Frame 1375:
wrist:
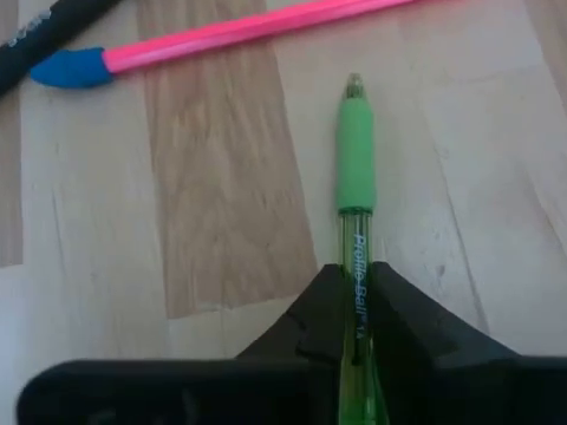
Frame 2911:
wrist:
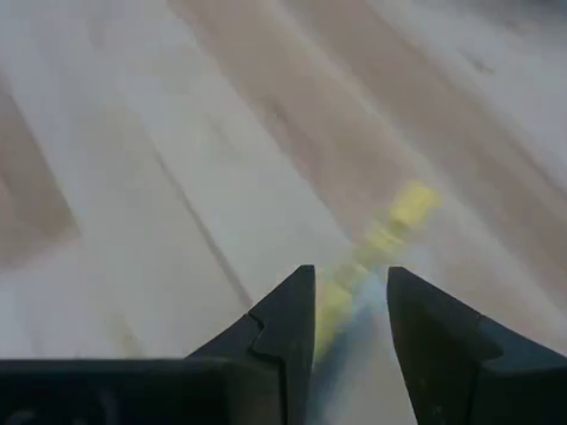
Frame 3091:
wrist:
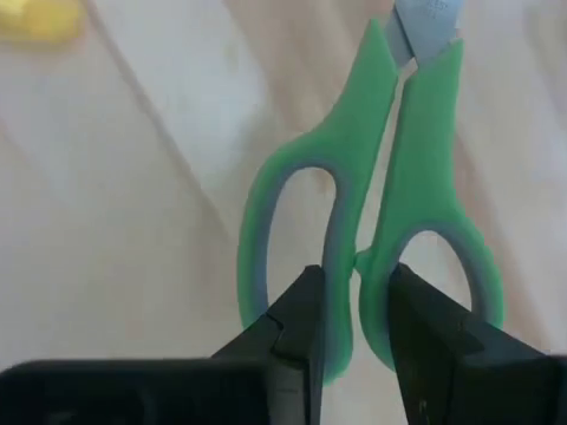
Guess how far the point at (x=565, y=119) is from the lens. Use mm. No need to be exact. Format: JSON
{"result_mm": 215}
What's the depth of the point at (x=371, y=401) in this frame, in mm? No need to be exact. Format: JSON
{"result_mm": 175}
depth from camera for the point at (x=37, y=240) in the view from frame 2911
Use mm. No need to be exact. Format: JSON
{"result_mm": 166}
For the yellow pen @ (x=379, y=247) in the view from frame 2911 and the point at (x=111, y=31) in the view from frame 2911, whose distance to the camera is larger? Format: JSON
{"result": "point at (x=111, y=31) in the view from frame 2911"}
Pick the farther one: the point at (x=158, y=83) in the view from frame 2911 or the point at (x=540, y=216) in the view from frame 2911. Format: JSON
{"result": "point at (x=158, y=83) in the view from frame 2911"}
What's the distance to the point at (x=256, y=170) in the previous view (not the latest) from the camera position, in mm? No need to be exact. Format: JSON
{"result_mm": 162}
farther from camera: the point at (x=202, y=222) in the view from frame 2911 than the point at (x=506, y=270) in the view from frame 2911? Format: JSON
{"result": true}
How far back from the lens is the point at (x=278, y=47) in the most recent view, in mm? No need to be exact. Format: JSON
{"result_mm": 158}
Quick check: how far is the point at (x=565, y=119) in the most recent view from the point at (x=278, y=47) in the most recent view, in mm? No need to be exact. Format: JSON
{"result_mm": 180}
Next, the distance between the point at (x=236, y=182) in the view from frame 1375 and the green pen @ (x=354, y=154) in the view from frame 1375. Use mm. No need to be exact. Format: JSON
{"result_mm": 30}
